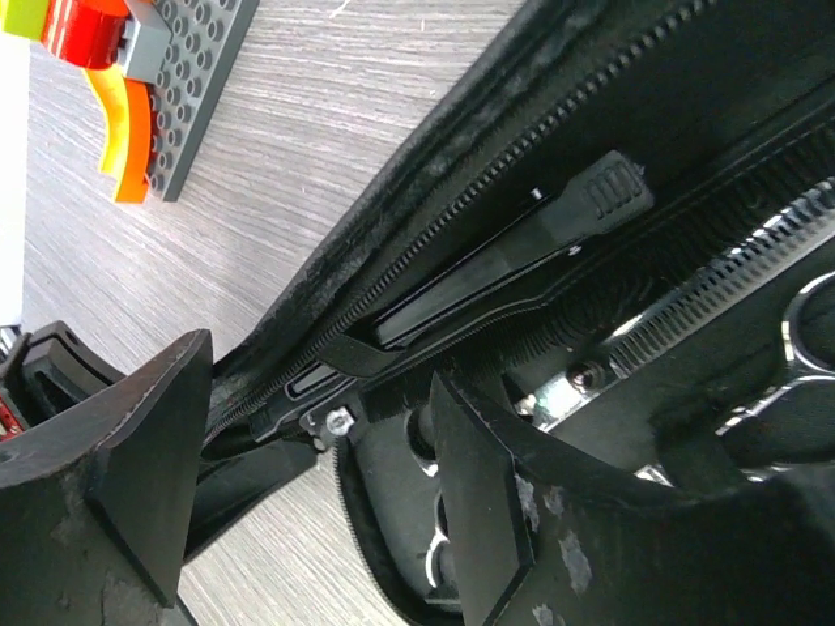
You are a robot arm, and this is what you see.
* **the scissors near (x=802, y=371) L-R distance from jaws:** Right 11 centimetres.
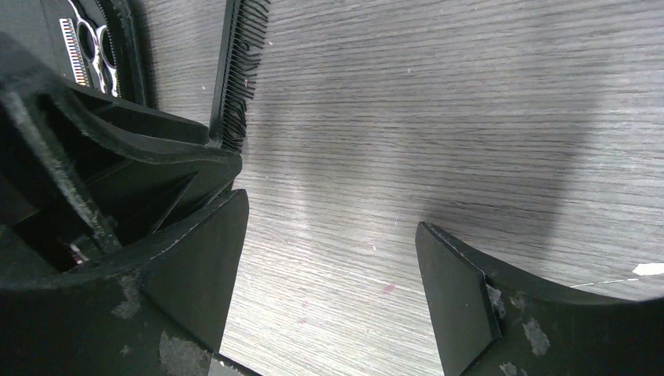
* **the scissors L-R distance from jaws:** Left 16 centimetres.
